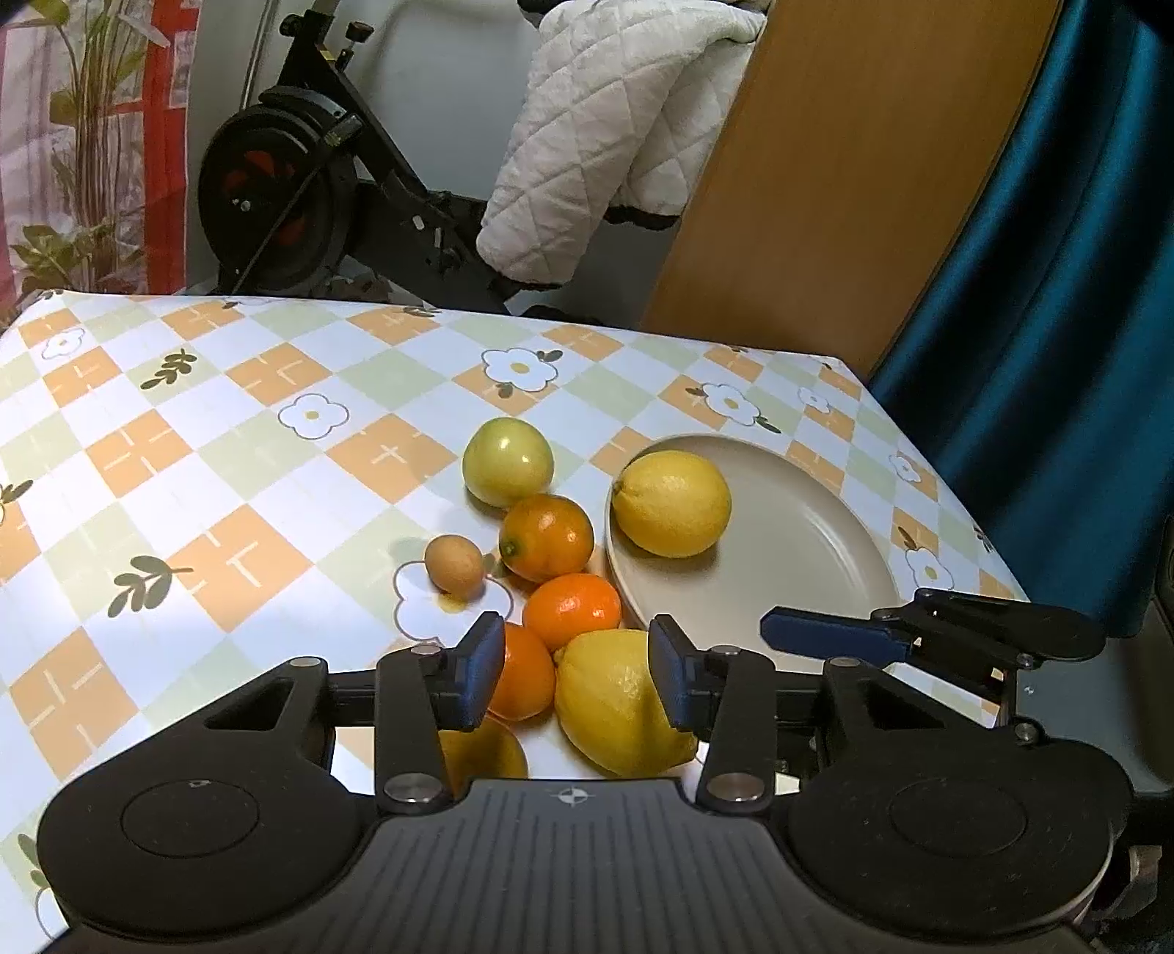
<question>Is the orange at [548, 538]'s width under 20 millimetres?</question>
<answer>No</answer>
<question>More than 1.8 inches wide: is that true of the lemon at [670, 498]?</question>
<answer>Yes</answer>
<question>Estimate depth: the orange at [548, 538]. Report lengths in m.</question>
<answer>I'd estimate 0.242 metres.</answer>
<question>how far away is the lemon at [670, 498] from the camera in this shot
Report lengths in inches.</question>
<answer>Estimated at 10.3 inches.</answer>
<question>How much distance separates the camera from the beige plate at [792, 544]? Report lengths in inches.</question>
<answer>It's 12.9 inches away.</answer>
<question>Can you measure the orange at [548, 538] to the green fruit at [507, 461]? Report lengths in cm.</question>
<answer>About 4.8 centimetres apart.</answer>
